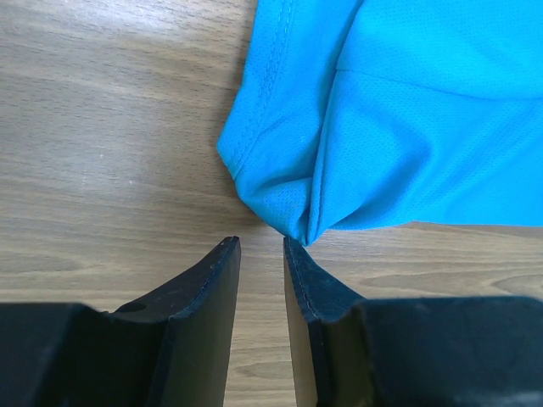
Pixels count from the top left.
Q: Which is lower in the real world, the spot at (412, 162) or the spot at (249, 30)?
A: It's the spot at (249, 30).
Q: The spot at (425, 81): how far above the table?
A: It's 1.9 cm up.
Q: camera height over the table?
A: The camera is at 14.6 cm.
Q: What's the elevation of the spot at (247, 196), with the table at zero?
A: Its height is 1.6 cm.
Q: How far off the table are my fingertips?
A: I'd estimate 1.7 cm.
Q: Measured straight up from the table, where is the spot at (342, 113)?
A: It's 1.9 cm up.
